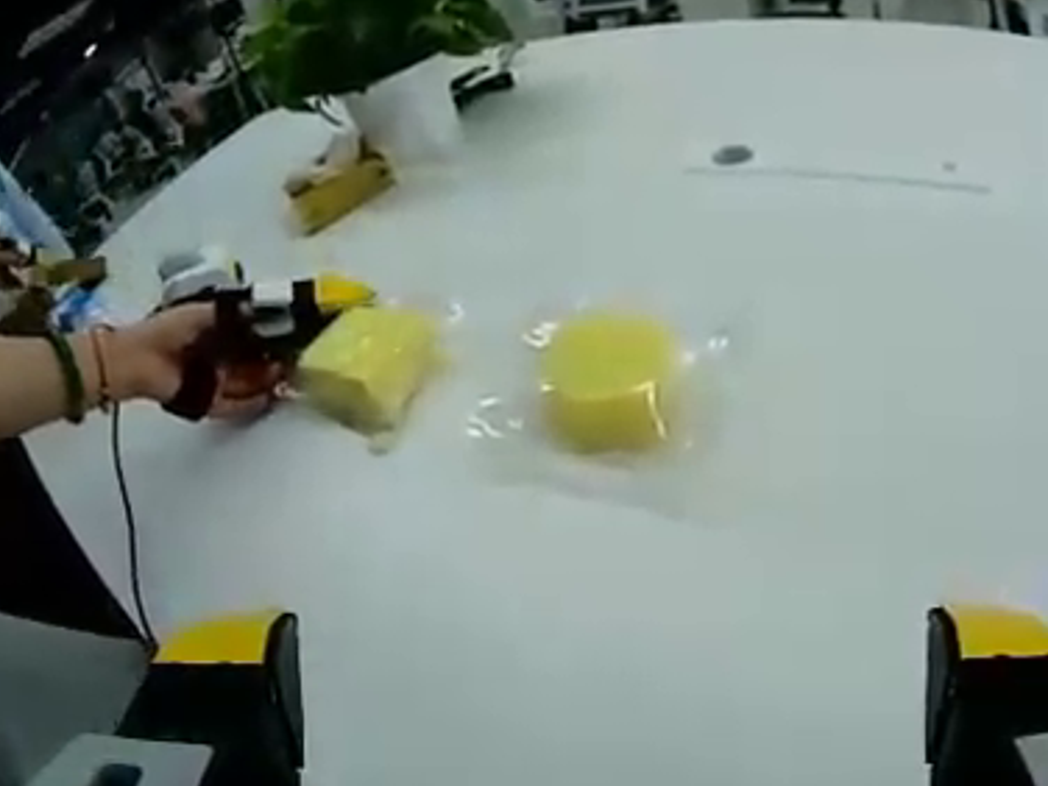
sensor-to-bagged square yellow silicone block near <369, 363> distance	37.2 cm
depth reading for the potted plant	55.4 cm
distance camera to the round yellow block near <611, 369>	31.9 cm
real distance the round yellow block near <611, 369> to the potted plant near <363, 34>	52.6 cm
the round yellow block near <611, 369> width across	7.2 cm
